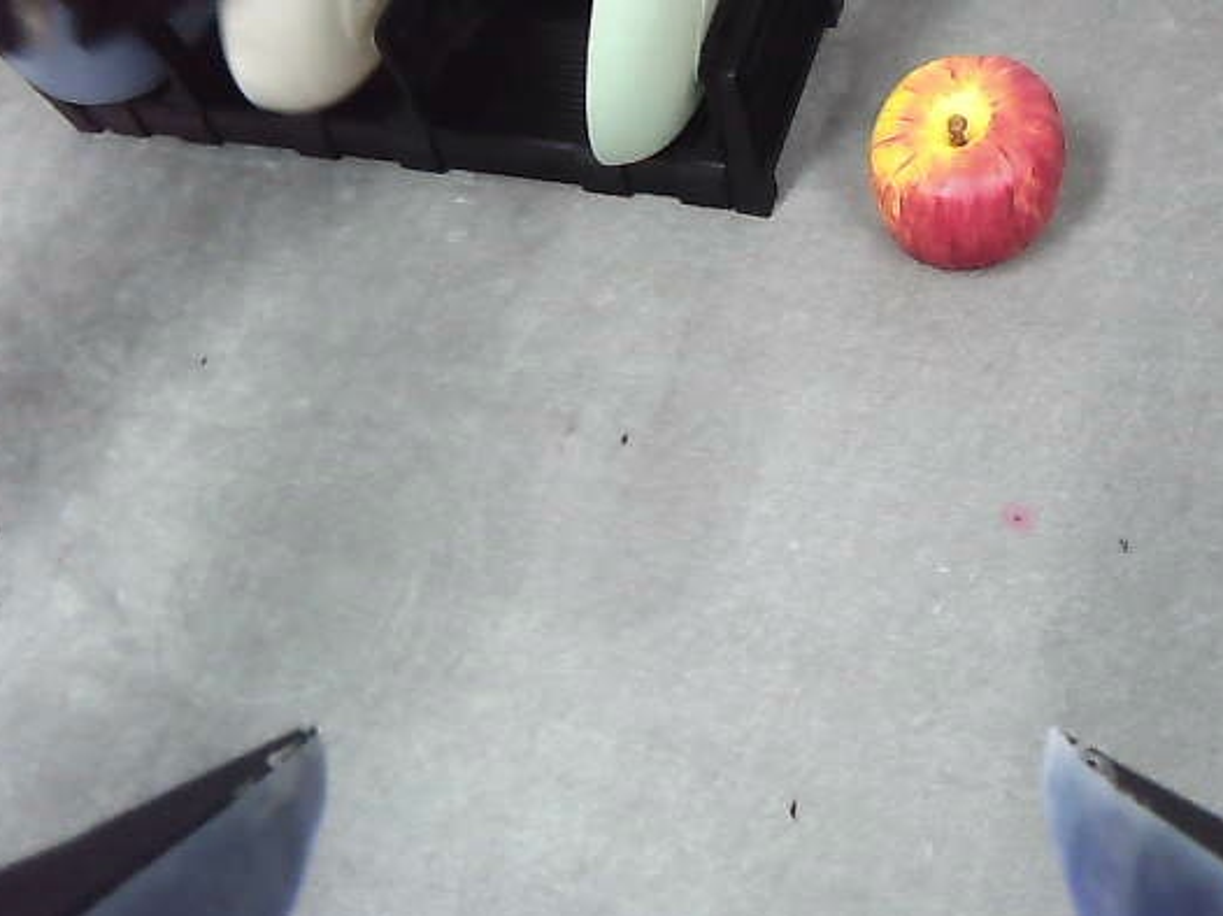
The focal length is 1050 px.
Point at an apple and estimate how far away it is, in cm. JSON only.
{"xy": [966, 133], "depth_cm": 37.3}
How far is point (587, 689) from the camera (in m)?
0.395
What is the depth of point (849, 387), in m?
0.416
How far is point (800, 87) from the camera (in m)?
0.469
